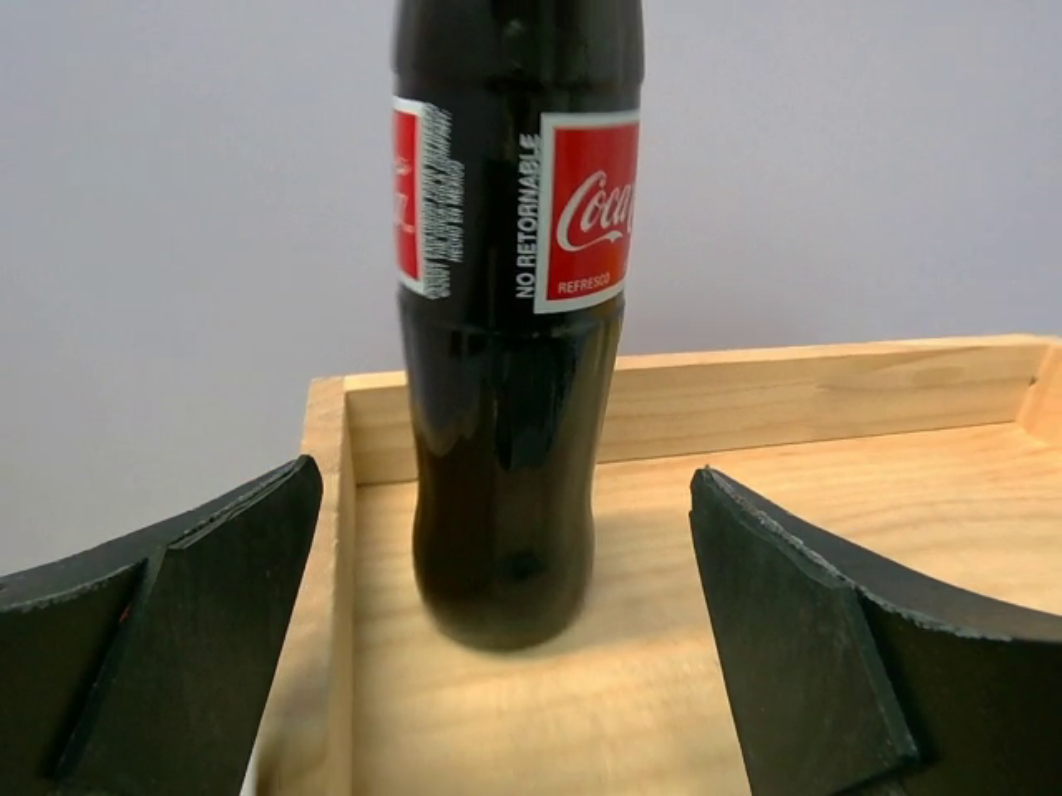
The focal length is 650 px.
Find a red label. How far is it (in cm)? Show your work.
Location: (588, 148)
Endpoints: (583, 307), (590, 115)
Size in the image = sqrt((590 - 583)**2 + (307 - 115)**2) = 192 px
Real size ~ 4.4 cm
Depth = focal length * real size / size in the image = 650 * 4.4 / 192 = 14.9 cm
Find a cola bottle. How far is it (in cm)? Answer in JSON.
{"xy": [518, 92], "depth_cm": 13.3}
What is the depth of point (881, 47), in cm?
37.3
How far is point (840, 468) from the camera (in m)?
0.33
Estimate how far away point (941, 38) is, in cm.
37.9
